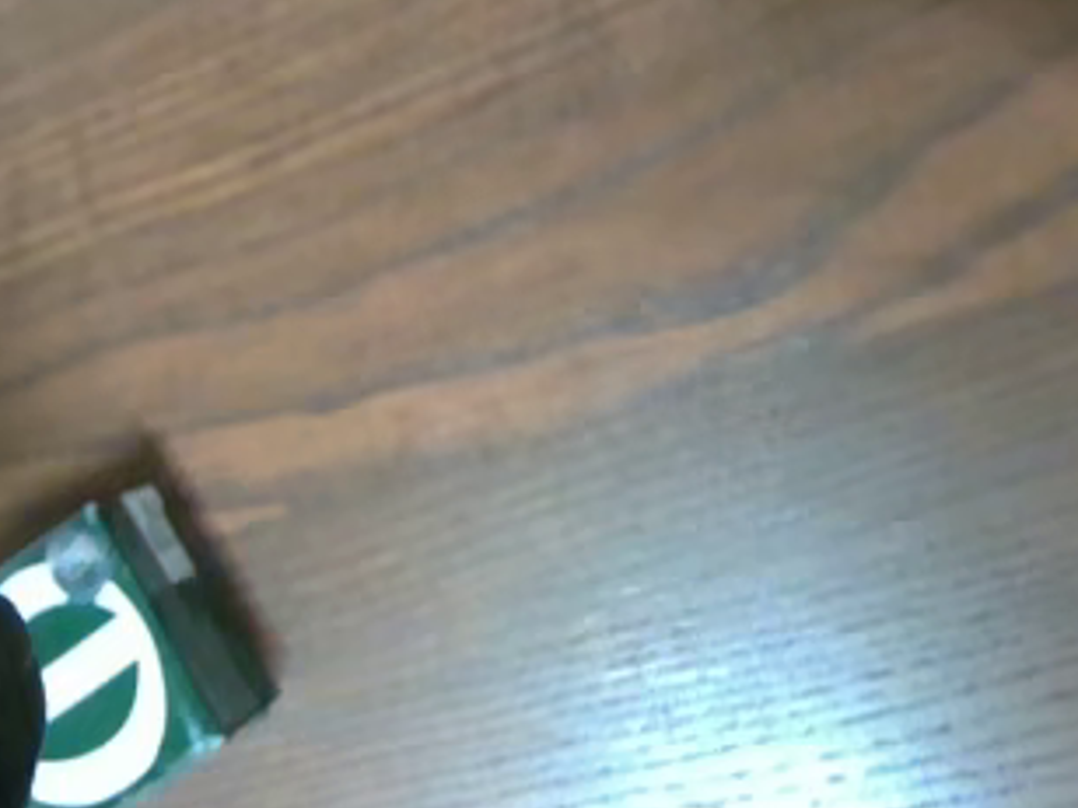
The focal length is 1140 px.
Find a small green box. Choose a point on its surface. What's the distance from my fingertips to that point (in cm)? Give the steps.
Where the fingertips would meet: at (572, 667), depth ≈ 9.5 cm
Small green box: at (152, 676), depth ≈ 25.7 cm
Forward = object depth − fingertip depth = 25.7 − 9.5 = 16.2 cm
Right of the fingertips ≈ -9.6 cm
Down from the fingertips ≈ 6.2 cm
Distance = √(forward² + right² + down²) = √(16.2² + (-9.6)² + 6.2²) = 19.8 cm
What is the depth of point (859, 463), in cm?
23.8
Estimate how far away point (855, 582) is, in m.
0.238
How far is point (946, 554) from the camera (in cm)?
23.3
